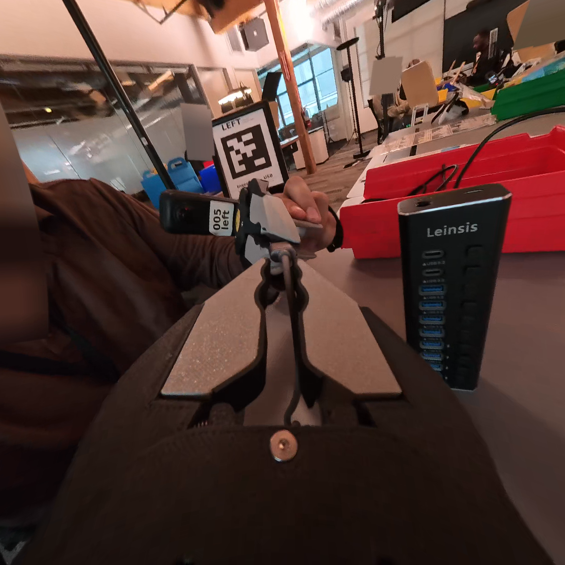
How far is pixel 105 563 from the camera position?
36mm

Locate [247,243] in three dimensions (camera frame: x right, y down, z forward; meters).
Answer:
(-0.036, -0.040, 0.243)

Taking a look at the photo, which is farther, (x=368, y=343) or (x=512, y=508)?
(x=368, y=343)

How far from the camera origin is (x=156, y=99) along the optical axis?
384.5 centimetres

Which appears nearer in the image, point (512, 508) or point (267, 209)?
point (512, 508)

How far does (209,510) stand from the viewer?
0.135ft

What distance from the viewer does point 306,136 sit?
4.999 meters

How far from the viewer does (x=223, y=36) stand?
4668 millimetres

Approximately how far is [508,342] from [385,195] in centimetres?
37.6

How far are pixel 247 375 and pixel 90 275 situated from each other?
0.382 meters

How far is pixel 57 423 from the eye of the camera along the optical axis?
10.91 inches

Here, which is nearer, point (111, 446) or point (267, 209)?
point (111, 446)

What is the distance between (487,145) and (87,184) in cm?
66.0

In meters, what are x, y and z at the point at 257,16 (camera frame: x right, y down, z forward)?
(-0.524, -5.470, 4.877)

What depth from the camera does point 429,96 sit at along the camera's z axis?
1407mm

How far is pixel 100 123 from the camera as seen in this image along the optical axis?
3.428 meters

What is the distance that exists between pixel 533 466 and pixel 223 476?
22.1cm
